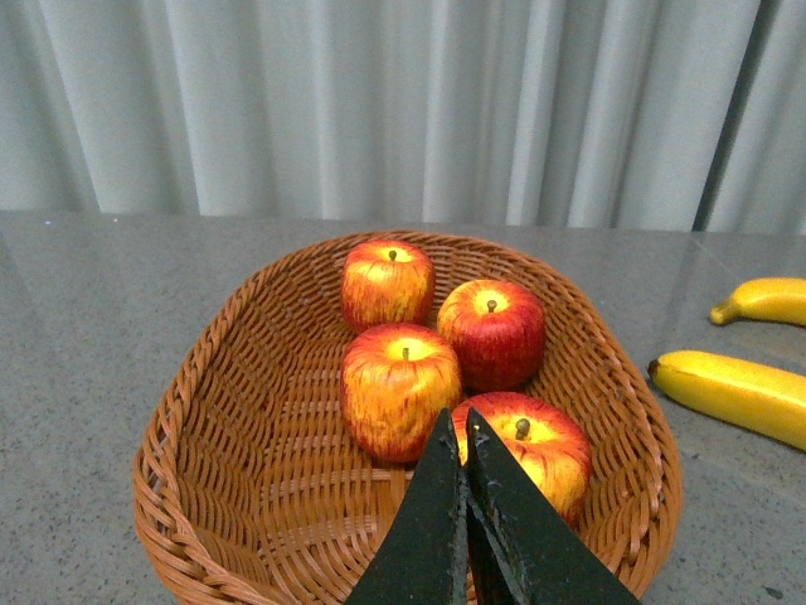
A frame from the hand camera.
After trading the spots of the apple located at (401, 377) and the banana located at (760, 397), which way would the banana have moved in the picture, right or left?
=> Left.
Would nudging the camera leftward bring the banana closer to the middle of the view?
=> No.
